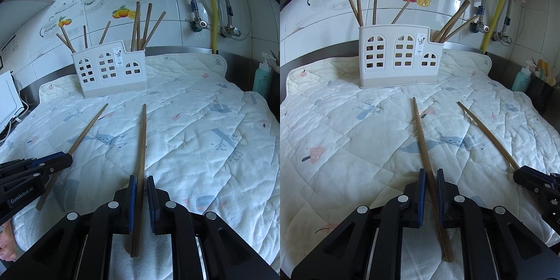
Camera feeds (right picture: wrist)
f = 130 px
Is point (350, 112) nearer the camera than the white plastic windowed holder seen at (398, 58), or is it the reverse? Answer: point (350, 112)
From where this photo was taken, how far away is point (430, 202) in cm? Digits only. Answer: 10.6
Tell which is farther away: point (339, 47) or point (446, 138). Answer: point (339, 47)
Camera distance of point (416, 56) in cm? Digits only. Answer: 25.0
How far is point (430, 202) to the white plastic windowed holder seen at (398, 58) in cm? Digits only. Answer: 26.9
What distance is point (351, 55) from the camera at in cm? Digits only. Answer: 30.5
